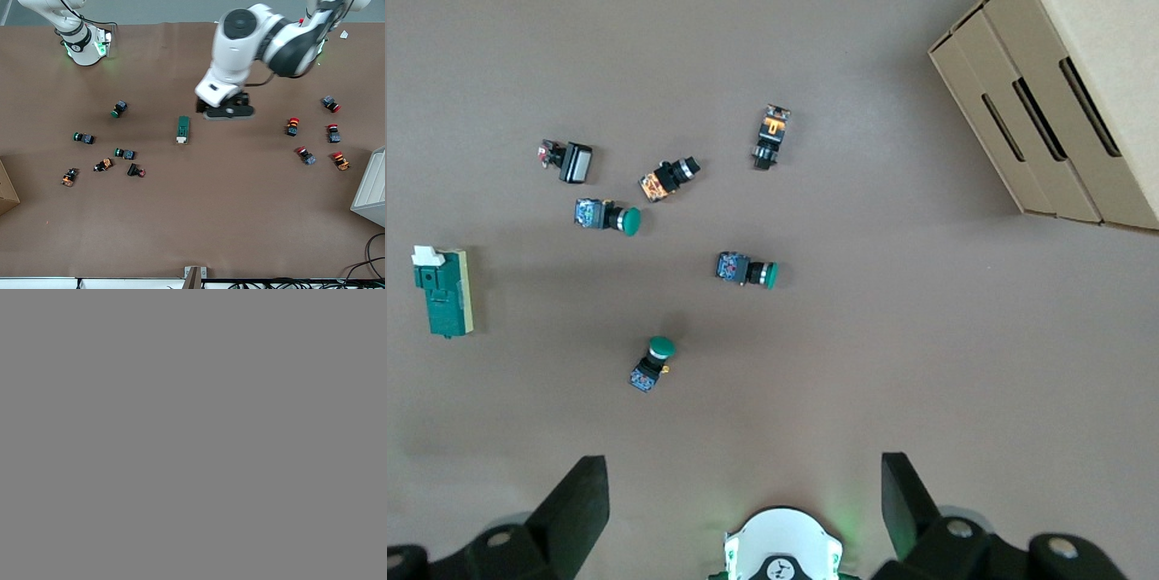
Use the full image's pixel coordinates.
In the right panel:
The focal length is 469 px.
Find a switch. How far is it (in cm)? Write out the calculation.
Pixel: (441, 291)
Opposite edges: (438, 249), (448, 338)
Size in the image = √((448 - 438)² + (338 - 249)²) = 90 px
True size ≈ 12.8 cm
Depth = focal length × true size / size in the image = 469 × 12.8 / 90 = 66.7 cm
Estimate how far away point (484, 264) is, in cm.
66.1
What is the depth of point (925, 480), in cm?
71.8
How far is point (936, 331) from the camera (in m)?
0.659
